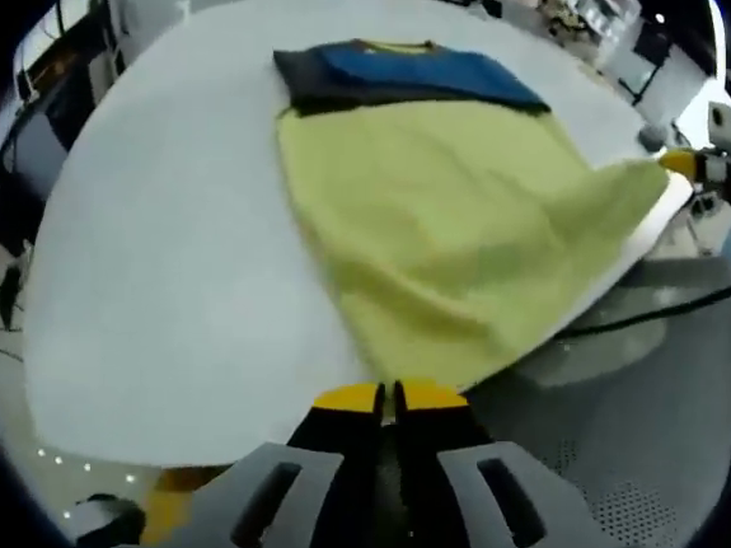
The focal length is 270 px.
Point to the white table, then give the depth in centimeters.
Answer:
(159, 249), 14.3 centimeters

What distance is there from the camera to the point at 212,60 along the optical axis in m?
0.252

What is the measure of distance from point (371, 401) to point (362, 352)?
49mm

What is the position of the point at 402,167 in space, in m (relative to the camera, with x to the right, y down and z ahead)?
(0.027, -0.079, 0.189)

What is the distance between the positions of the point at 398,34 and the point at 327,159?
37.2cm

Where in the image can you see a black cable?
[680, 307]

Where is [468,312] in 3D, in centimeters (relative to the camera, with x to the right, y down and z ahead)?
(6.0, 2.3, 14.9)

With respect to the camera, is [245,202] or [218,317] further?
[245,202]

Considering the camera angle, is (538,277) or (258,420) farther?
(538,277)

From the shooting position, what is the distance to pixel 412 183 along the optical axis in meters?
0.184

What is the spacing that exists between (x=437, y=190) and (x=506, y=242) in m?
0.062

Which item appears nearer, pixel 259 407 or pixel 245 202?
pixel 259 407

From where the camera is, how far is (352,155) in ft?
0.617

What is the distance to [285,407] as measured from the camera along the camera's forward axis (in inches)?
4.79

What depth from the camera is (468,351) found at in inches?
5.80

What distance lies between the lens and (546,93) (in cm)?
34.0

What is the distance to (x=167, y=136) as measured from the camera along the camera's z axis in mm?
184

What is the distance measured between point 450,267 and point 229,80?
0.313 meters

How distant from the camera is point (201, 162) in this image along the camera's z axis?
0.174 metres

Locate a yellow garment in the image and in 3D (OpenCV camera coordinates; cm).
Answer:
(439, 211), at (5.0, -4.2, 17.7)
